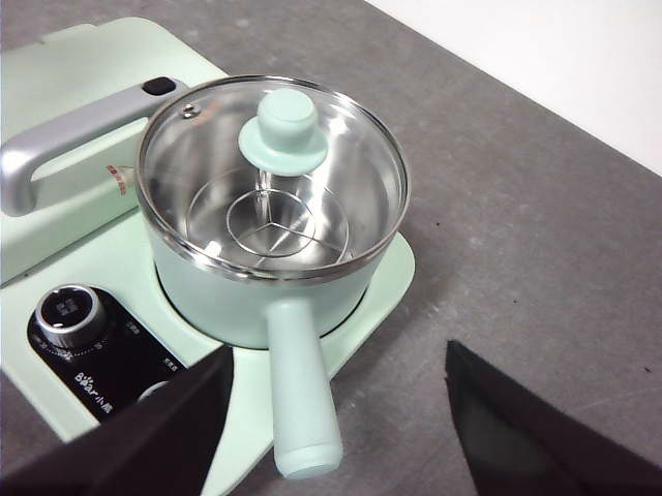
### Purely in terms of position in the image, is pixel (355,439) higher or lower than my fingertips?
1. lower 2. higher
1. lower

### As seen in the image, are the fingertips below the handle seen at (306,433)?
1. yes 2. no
2. no

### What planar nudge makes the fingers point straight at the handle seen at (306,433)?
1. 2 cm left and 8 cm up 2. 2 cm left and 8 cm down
2. 2 cm left and 8 cm down

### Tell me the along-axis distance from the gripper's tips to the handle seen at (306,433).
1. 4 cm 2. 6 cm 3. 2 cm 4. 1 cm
2. 6 cm

